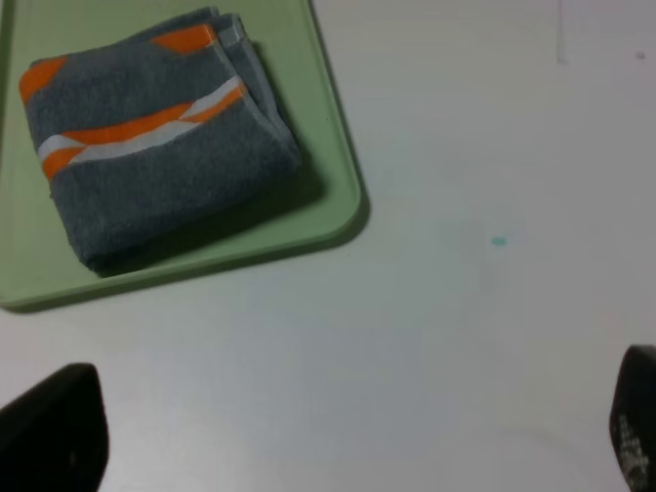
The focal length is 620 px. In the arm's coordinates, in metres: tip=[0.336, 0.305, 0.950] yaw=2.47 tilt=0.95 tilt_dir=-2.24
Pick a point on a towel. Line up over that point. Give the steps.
Towel: pixel (156, 137)
Spot straight below the gripper: below the image
Gap right in the image ~ -0.125 m
Gap up in the image ~ 0.255 m
Image right, in the arm's axes = (cos(yaw), sin(yaw)) = (cos(2.47), sin(2.47)) = (-0.783, 0.622)
Image up, in the arm's axes = (-sin(yaw), cos(yaw)) = (-0.622, -0.783)
Move = gap right * image right + gap up * image up = -0.125 * (-0.783, 0.622) + 0.255 * (-0.622, -0.783) = (-0.061, -0.277) m
Goal = tip + move = (0.336, 0.305) + (-0.061, -0.277) = (0.275, 0.028) m
Length of the move = sqrt((-0.061)**2 + (-0.277)**2) = 0.284 m
Lined up before moving (within 0.02 m)? 0.284 >= 0.02, so no
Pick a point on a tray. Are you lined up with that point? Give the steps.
Tray: pixel (313, 212)
Spot straight below the gripper: below the image
Gap right in the image ~ -0.018 m
Gap up in the image ~ 0.207 m
Image right, in the arm's axes = (cos(yaw), sin(yaw)) = (cos(2.47), sin(2.47)) = (-0.783, 0.622)
Image up, in the arm's axes = (-sin(yaw), cos(yaw)) = (-0.622, -0.783)
Move = gap right * image right + gap up * image up = -0.018 * (-0.783, 0.622) + 0.207 * (-0.622, -0.783) = (-0.115, -0.173) m
Goal = tip + move = (0.336, 0.305) + (-0.115, -0.173) = (0.221, 0.132) m
Length of the move = sqrt((-0.115)**2 + (-0.173)**2) = 0.208 m
Lined up (within 0.02 m)? 0.208 >= 0.02, so no
